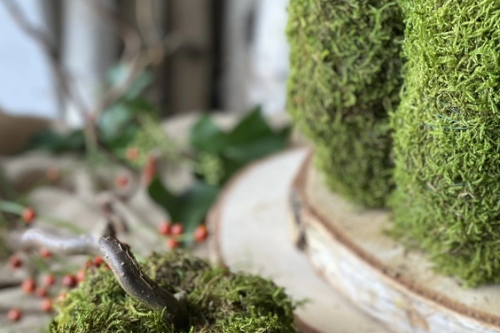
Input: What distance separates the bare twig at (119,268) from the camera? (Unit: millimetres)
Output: It's about 452 mm away.
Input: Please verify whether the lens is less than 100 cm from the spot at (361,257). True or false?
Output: true
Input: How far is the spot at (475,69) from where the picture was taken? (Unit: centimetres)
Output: The camera is 45.4 cm from the spot at (475,69).
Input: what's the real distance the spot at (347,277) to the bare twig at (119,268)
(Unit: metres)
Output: Approximately 0.169 m.
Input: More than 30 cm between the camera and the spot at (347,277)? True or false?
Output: true
